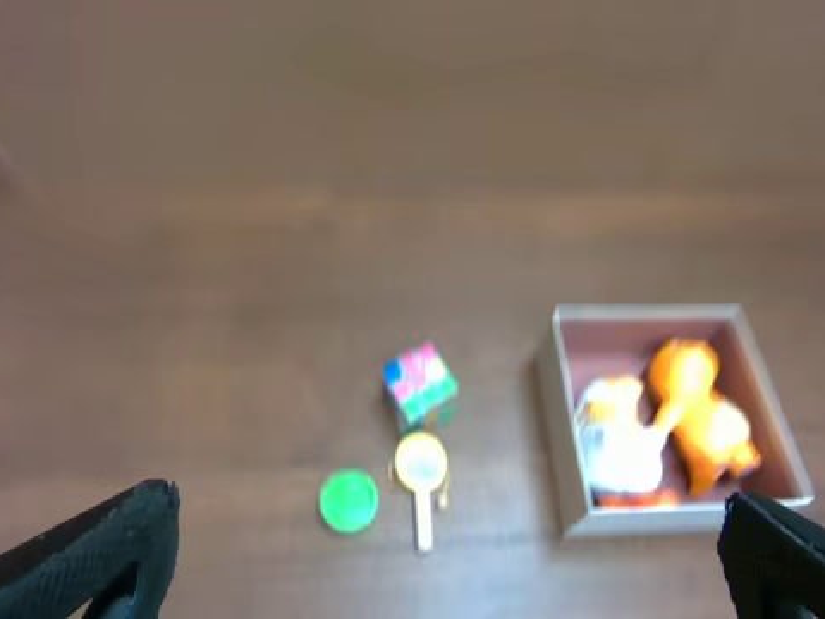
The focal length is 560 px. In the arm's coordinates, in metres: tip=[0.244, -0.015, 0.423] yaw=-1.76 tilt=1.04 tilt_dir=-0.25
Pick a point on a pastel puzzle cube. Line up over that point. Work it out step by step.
Pastel puzzle cube: at (421, 386)
Spot straight below the gripper: below the picture
Error right in the picture ≈ 0.009 m
Error up in the picture ≈ 0.207 m
Picture right, in the arm's axes = (cos(yaw), sin(yaw)) = (cos(-1.76), sin(-1.76)) = (-0.188, -0.982)
Picture up, in the arm's axes = (-sin(yaw), cos(yaw)) = (0.982, -0.188)
Move = error right × picture right + error up × picture up = 0.009 × (-0.188, -0.982) + 0.207 × (0.982, -0.188) = (0.202, -0.048) m
Target = tip + move = (0.244, -0.015) + (0.202, -0.048) = (0.446, -0.063) m
Length of the move = √(0.202² + (-0.048)²) = 0.208 m
Lined up to begin with (within 0.02 m)? 0.208 ≥ 0.02, so no
